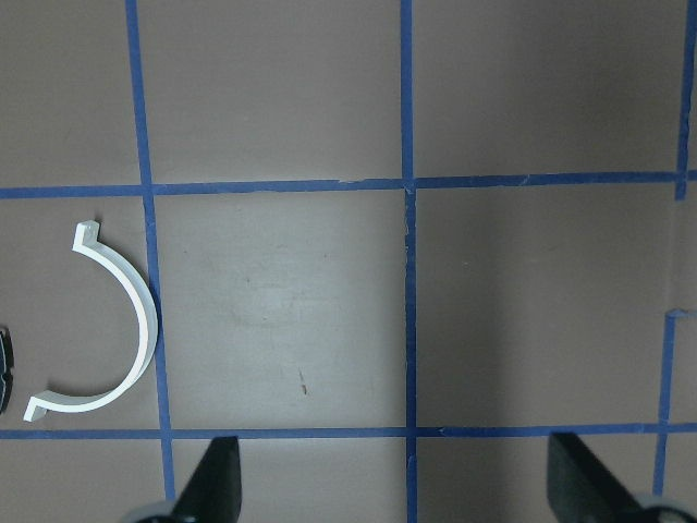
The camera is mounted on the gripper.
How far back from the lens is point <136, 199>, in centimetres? Looks like 46.4 cm.
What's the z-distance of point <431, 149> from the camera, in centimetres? I'd estimate 45.1 cm.
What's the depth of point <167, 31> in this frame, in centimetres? I'd say 44.1 cm.
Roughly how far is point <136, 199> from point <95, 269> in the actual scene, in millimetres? About 78 mm, straight-line.
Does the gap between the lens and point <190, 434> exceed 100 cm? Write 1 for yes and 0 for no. 0
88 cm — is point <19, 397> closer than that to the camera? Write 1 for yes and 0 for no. 1
